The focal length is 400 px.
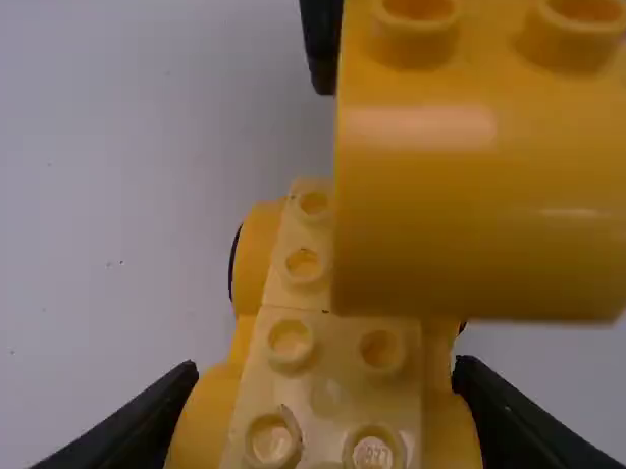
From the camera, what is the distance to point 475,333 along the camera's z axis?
0.372ft

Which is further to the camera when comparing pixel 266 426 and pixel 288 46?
pixel 288 46

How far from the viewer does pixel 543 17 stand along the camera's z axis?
0.037 meters

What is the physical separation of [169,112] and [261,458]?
0.541 feet

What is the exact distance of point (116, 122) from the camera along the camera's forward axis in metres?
0.184

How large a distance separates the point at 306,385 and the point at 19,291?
0.374 feet

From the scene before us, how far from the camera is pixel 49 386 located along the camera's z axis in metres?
0.112

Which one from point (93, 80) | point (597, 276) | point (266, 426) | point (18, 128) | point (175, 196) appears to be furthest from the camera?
point (93, 80)

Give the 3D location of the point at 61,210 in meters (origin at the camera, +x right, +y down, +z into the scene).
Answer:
(-0.095, -0.009, 0.152)

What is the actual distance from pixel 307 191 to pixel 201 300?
2.26 inches

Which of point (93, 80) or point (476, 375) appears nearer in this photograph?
point (476, 375)

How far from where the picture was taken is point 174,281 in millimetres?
131

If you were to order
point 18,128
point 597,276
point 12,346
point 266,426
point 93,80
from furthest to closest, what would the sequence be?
point 93,80, point 18,128, point 12,346, point 266,426, point 597,276

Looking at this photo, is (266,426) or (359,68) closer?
(359,68)

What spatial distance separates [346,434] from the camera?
6.4cm

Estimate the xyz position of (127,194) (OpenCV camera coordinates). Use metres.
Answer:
(-0.072, -0.016, 0.156)

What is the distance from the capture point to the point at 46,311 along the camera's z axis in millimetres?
126

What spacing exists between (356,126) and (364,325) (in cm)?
4.5

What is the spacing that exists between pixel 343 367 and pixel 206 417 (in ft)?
0.085

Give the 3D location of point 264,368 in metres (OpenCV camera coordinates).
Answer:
(-0.009, 0.024, 0.071)

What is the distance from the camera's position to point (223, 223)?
5.68 inches

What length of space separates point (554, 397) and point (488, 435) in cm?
4.1

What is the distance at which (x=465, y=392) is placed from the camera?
0.081 m
